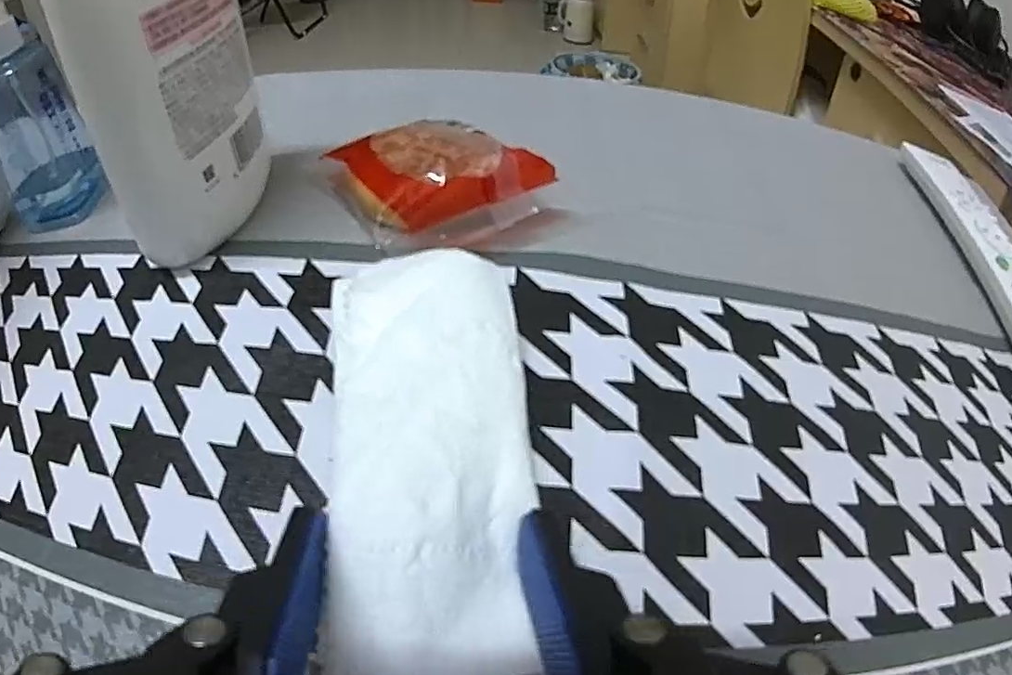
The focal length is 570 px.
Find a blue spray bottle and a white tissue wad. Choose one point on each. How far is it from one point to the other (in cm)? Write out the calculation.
Blue spray bottle: pixel (41, 139), depth ≈ 19.2 cm
White tissue wad: pixel (433, 462), depth ≈ 12.3 cm
Offset in the image plane ≈ 20.8 cm
Depth offset = 19.2 − 12.3 = 6.9 cm
Distance = √(offset in the image plane² + depth offset²) = √(20.8² + 6.9²) = 21.9 cm
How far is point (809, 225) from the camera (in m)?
0.20
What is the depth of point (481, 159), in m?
0.18
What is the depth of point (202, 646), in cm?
7.2
